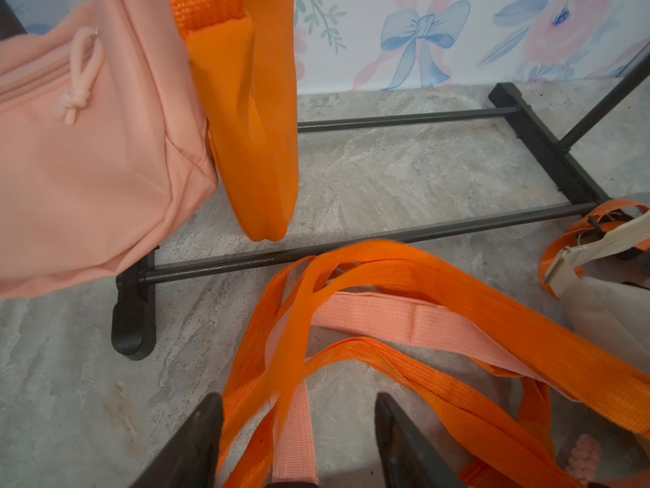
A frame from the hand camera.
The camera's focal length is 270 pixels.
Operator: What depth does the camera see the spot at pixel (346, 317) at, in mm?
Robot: 263 mm
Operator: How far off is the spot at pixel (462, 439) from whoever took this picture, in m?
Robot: 0.226 m
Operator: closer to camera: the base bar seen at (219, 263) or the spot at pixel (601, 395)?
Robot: The spot at pixel (601, 395)
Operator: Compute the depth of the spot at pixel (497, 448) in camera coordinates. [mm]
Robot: 211 mm
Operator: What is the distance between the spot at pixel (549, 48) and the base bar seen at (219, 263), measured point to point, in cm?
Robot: 68.7 cm
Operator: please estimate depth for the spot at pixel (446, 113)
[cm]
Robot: 44.2 cm
